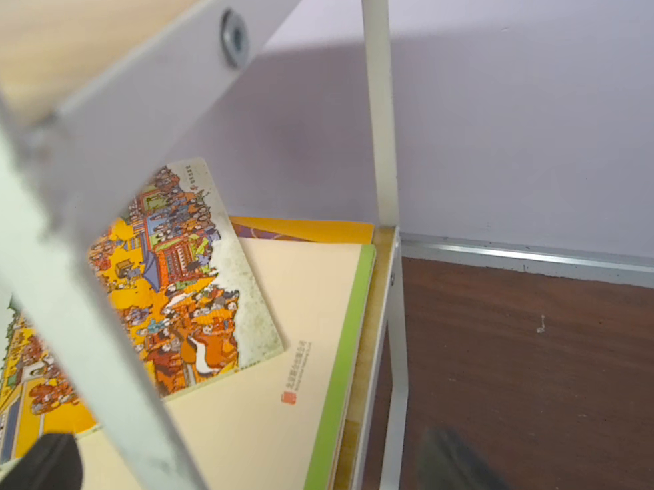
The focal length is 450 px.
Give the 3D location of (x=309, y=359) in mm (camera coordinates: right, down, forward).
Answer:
(-10, 49, 220)

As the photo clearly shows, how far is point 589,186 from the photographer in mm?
454

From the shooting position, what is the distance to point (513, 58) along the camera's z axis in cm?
39.2

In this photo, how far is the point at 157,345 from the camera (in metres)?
0.228

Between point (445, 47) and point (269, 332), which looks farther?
point (445, 47)

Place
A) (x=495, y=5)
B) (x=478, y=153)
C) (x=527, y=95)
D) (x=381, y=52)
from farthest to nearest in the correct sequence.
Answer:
(x=478, y=153)
(x=527, y=95)
(x=495, y=5)
(x=381, y=52)

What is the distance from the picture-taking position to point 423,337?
456 millimetres

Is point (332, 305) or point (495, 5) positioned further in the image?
point (495, 5)

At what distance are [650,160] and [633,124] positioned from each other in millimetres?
35

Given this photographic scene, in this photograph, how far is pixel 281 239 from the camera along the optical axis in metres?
0.276

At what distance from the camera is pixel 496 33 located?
380mm

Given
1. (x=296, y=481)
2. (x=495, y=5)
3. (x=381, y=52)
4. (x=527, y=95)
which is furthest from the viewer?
(x=527, y=95)

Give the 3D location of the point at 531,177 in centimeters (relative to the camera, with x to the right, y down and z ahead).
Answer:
(17.8, -6.1, 45.7)

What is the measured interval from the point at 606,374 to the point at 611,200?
0.138m

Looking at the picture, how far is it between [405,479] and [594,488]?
0.117 m

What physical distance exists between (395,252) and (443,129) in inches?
8.00

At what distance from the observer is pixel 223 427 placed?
0.661ft

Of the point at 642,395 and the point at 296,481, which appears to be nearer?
the point at 296,481

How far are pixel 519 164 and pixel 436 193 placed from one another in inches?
2.95

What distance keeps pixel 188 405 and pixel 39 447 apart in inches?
5.14

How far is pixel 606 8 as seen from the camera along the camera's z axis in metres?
0.359

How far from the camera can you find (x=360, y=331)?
231 mm

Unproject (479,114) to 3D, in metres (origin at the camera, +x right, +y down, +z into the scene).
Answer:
(0.129, -0.110, 0.427)
